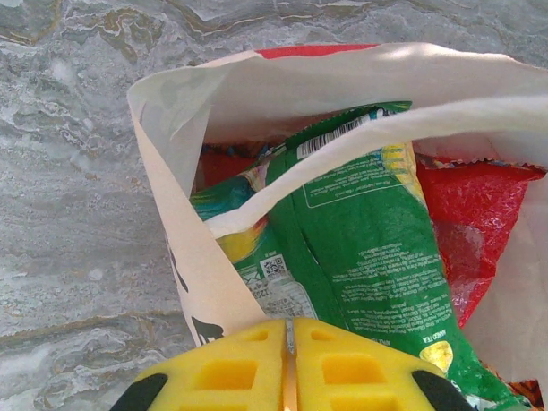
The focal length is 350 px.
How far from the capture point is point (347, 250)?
0.480 ft

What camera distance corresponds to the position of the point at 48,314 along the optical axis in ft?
0.94

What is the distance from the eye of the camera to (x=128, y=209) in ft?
1.01

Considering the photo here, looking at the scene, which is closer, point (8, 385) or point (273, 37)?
point (8, 385)

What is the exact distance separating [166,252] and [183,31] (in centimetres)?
20.5

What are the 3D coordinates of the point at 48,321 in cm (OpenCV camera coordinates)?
(-18.1, 9.3, 28.5)

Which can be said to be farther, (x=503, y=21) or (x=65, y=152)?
(x=503, y=21)

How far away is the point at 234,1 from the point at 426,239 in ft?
1.03

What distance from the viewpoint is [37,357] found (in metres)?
0.28

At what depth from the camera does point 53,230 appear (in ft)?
0.95

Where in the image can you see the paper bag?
[171,194]

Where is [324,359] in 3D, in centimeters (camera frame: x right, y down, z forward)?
(1.0, 3.0, 6.8)

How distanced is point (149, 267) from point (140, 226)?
36 millimetres

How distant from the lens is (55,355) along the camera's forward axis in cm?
28.5

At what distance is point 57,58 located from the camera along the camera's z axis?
0.29 metres

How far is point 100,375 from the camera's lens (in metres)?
0.29

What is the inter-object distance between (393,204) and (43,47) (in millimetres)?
310

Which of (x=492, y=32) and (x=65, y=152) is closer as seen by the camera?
(x=65, y=152)
